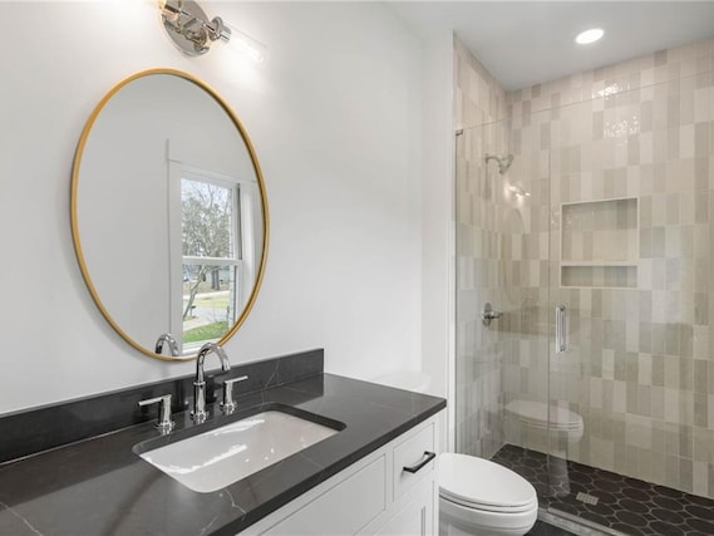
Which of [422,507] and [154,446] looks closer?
[154,446]

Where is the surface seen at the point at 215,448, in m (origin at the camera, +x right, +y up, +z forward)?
(-0.38, -0.48, 1.08)

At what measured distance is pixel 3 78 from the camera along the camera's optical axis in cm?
86

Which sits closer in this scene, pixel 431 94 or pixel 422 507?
pixel 422 507

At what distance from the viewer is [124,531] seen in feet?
2.06

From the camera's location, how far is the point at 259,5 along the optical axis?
56.0 inches

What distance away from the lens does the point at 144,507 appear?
0.69 meters

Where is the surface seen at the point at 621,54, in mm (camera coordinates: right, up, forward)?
(1697, 1368, 2612)

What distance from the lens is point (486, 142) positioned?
2.49 m

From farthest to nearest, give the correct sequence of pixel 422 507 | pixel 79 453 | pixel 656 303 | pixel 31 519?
1. pixel 656 303
2. pixel 422 507
3. pixel 79 453
4. pixel 31 519

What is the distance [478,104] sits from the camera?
2.69 m

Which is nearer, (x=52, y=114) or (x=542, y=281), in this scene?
(x=52, y=114)

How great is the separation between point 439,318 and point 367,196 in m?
0.84

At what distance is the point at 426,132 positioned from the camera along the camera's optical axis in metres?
2.37

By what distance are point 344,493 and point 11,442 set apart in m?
0.72

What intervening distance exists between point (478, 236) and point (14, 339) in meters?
2.19

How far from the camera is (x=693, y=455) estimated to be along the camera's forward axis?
2.15 m

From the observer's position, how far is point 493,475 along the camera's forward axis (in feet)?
6.01

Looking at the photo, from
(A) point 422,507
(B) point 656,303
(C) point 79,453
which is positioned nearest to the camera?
(C) point 79,453

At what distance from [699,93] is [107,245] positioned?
2740 millimetres

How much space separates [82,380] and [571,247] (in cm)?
237

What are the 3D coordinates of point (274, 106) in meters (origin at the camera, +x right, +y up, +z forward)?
(-0.31, 0.60, 1.49)

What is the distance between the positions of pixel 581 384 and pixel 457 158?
4.81 ft
